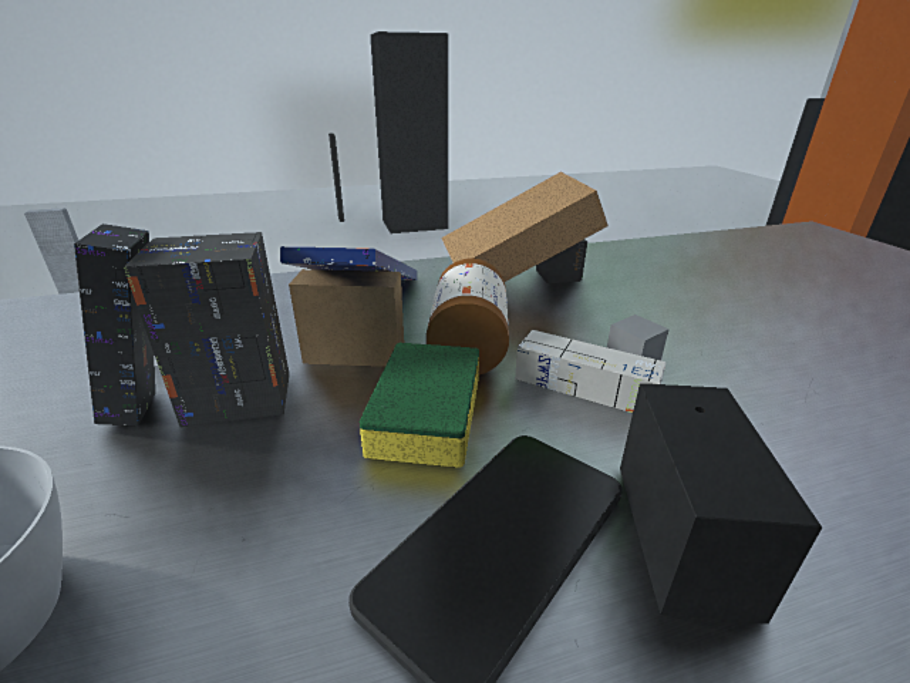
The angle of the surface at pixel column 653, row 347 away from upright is 0°.
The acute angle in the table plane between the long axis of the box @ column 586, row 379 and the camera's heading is 62°.
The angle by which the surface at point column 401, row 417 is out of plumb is 90°.
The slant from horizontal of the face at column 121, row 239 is 14°.
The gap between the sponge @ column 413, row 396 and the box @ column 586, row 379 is 3.0 cm.
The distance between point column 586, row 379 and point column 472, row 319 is 9.7 cm.
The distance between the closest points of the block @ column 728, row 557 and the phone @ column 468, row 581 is 0.4 cm.
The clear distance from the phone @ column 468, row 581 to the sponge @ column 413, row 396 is 1.3 cm.
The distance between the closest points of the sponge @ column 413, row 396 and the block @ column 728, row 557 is 9.9 cm.
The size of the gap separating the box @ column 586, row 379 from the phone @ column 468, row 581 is 6.7 cm.
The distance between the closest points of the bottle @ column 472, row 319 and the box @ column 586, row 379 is 0.7 cm.
